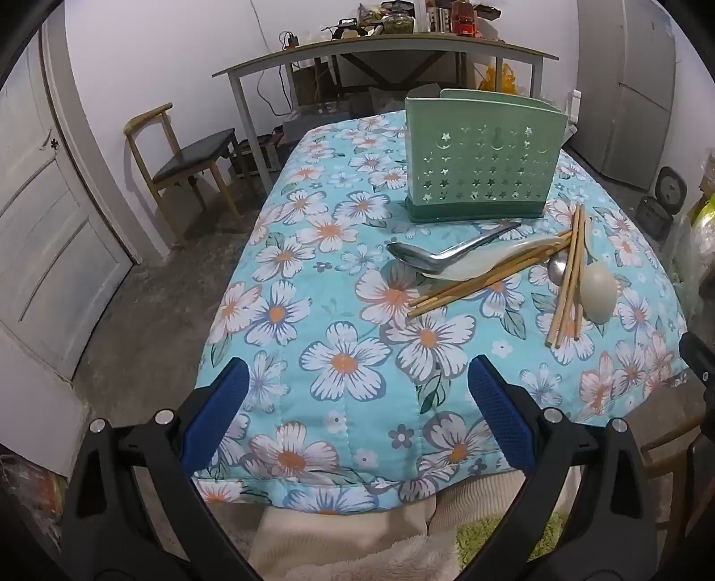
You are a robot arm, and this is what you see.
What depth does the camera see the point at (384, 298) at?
Around 23.4 cm
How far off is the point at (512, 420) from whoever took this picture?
Around 6.9 cm
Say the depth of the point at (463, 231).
Around 27.4 cm
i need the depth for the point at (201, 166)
Around 87.3 cm
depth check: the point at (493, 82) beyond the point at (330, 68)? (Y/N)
N
